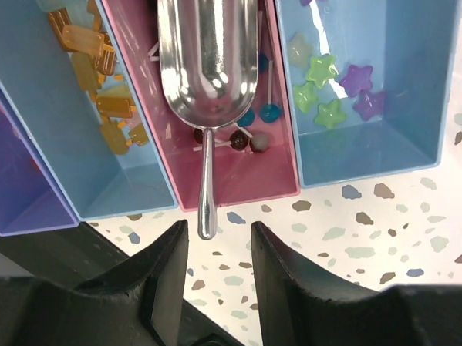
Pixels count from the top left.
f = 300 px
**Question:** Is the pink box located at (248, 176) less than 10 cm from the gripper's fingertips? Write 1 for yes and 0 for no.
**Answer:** 1

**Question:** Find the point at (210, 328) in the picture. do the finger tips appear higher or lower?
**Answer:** In the picture, the finger tips appear higher than the point at (210, 328).

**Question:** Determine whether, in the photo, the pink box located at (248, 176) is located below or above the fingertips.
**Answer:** In the photo, the pink box located at (248, 176) is above the fingertips.

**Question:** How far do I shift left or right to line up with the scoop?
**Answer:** For the scoop: 0.6 cm left.

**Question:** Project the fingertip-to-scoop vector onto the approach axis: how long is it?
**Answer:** 8.1 cm in the pointing direction.

